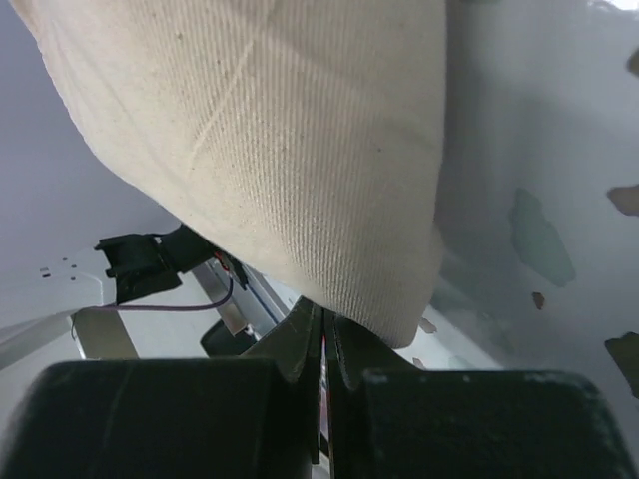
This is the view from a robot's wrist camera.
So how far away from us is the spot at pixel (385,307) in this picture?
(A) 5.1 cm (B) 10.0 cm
(B) 10.0 cm
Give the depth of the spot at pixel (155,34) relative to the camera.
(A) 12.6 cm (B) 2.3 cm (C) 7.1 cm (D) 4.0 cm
(C) 7.1 cm
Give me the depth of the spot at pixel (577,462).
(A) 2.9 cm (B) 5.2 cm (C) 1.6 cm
(A) 2.9 cm
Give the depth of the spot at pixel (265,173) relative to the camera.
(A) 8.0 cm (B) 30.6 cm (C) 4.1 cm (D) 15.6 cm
(A) 8.0 cm
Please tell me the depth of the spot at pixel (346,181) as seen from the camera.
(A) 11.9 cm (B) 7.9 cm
(B) 7.9 cm
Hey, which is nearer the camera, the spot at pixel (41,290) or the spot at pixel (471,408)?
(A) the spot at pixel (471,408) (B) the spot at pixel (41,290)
(A) the spot at pixel (471,408)
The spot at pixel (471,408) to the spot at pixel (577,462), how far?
0.8 cm
